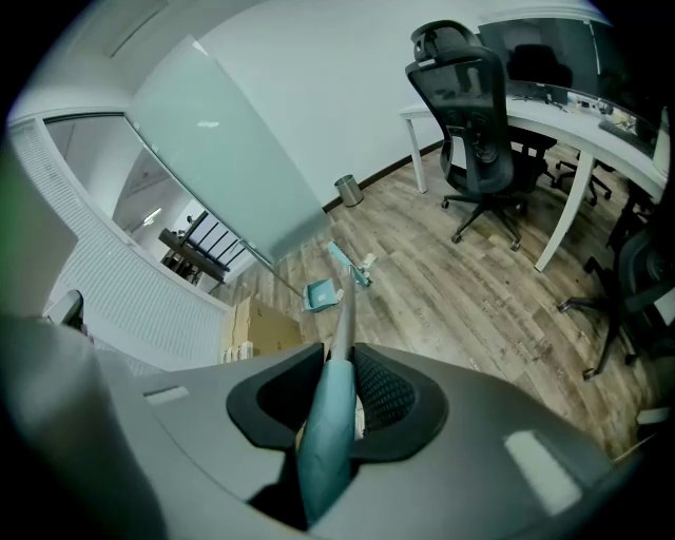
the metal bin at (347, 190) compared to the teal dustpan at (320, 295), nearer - the teal dustpan
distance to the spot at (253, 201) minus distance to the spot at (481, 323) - 0.72 meters
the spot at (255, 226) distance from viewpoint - 1.49 meters
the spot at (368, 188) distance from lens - 1.83 meters
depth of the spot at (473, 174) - 0.56 meters
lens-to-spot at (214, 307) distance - 0.83 meters
